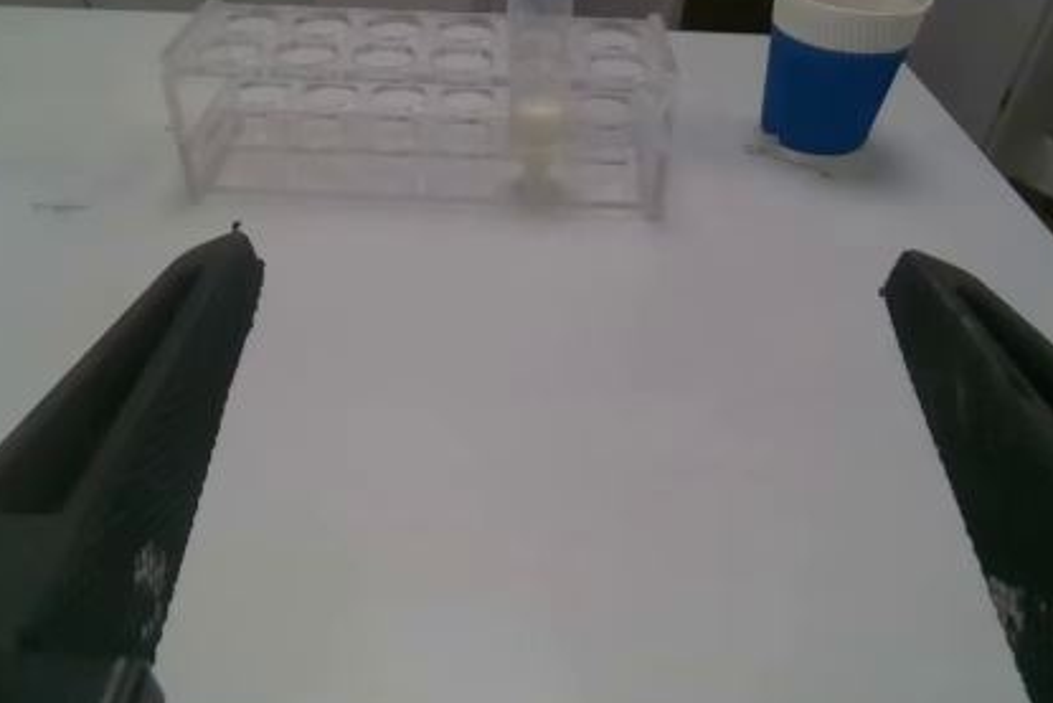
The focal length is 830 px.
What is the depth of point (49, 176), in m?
0.429
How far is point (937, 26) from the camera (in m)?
1.491
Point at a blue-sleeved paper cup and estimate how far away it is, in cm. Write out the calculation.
Position in the image: (841, 34)
Endpoints: (770, 53), (896, 69)
Size in the image = sqrt((896 - 770)^2 + (69 - 53)^2) = 127 px
Actual size ≈ 6.3 cm
Distance = focal length * actual size / size in the image = 830 * 6.3 / 127 = 41.2 cm
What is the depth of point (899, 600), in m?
0.256
